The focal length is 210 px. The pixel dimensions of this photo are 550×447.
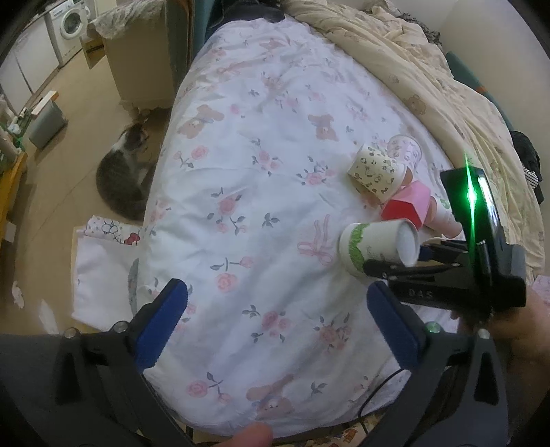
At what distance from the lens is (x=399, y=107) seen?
0.430m

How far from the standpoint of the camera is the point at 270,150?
0.913 ft

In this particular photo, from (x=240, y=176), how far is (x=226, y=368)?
0.689 ft

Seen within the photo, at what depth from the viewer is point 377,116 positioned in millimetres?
395

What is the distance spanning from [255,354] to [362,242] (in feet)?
0.547

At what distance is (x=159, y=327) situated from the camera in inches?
2.93

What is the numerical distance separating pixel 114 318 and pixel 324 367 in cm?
52.3

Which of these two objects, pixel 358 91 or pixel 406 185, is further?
pixel 358 91

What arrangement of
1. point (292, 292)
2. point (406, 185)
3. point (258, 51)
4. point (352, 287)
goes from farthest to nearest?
1. point (258, 51)
2. point (406, 185)
3. point (352, 287)
4. point (292, 292)

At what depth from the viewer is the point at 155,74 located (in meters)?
0.524

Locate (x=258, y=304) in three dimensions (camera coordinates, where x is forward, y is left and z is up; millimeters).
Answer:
(206, 17, -83)

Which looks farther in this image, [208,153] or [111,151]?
[111,151]

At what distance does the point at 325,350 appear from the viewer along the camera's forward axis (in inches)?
8.06

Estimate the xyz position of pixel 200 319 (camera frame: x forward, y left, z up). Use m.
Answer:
(0.173, 0.069, -0.089)

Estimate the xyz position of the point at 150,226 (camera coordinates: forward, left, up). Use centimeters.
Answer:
(20.3, 13.5, -0.3)

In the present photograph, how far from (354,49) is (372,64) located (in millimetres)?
82

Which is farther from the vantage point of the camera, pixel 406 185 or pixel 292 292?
pixel 406 185

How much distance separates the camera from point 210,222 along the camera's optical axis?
218 millimetres

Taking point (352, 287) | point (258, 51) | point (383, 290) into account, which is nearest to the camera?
point (383, 290)

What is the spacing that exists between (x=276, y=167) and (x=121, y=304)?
507 millimetres

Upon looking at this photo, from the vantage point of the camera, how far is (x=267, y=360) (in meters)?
0.183

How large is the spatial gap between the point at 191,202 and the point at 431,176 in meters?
0.477

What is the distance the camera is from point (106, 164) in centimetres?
68.5
